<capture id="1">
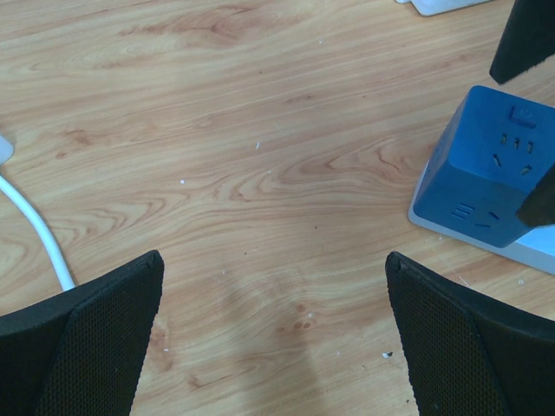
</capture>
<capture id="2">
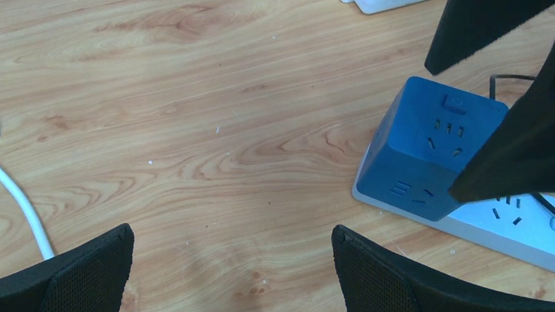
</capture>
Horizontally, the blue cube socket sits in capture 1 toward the right.
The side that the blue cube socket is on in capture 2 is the right.
